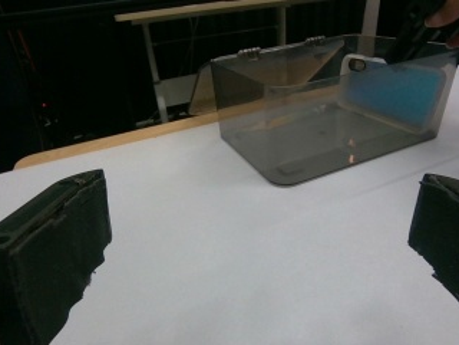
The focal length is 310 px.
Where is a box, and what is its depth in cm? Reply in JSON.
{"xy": [320, 108], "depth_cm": 27.7}
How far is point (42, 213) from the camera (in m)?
0.07
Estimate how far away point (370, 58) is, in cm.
42.3
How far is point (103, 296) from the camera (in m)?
0.21
